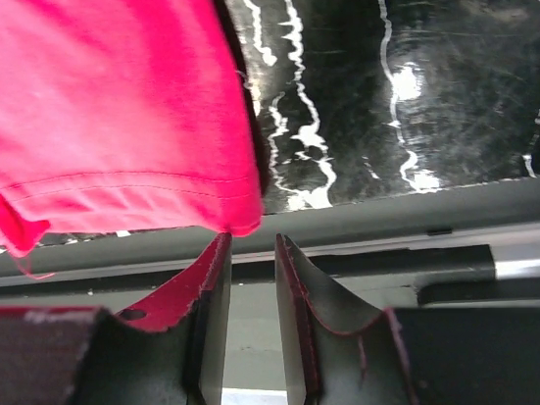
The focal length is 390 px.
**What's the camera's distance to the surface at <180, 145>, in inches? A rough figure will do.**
about 6 inches

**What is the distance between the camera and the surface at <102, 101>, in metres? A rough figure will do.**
about 0.14 metres

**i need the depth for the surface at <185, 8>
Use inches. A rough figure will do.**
about 4 inches

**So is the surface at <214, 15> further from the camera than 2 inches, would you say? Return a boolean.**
true

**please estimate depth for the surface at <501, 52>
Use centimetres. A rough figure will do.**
about 11 centimetres

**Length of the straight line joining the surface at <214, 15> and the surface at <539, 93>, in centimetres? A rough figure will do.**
about 10 centimetres

